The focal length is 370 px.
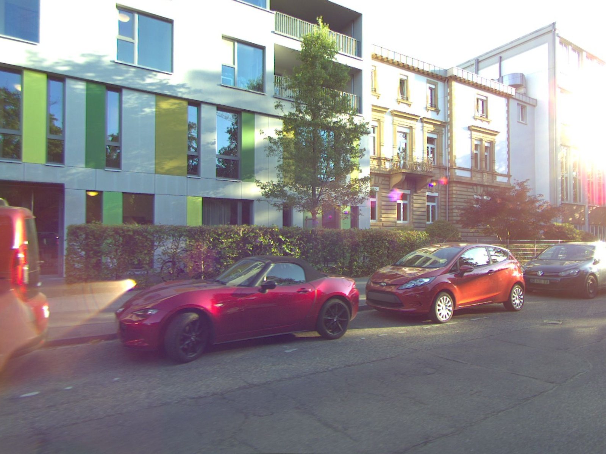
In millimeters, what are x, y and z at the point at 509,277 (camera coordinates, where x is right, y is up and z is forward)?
(4456, -1061, 8311)

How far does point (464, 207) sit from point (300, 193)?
11.9 metres

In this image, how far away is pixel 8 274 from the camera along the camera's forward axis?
3.61m

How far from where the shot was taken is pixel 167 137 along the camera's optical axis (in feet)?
47.2

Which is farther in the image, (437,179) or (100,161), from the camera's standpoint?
(437,179)

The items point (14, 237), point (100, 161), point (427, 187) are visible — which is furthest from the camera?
point (427, 187)

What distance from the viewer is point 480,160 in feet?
90.1

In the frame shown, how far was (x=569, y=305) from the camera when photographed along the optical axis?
8.26 meters

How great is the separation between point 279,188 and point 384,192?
10.4m

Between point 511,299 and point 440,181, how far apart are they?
18698 millimetres

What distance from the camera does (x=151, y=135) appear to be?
1404cm

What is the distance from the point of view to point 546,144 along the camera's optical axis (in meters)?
30.5

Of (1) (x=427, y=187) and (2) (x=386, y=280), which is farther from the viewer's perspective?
(1) (x=427, y=187)

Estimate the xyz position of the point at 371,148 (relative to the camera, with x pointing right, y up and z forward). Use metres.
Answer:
(4.17, 4.61, 23.07)

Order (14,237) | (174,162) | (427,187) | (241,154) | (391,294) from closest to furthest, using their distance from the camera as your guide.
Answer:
(14,237) → (391,294) → (174,162) → (241,154) → (427,187)

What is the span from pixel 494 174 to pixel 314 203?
1927 centimetres

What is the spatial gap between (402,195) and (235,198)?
12412mm

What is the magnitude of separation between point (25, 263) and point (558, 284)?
11834mm

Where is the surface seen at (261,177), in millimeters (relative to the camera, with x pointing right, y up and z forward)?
(-1873, 2146, 16613)

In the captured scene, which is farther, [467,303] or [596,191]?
[596,191]

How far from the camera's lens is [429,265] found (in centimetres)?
718

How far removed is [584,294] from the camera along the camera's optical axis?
9.97m

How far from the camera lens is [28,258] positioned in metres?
3.85
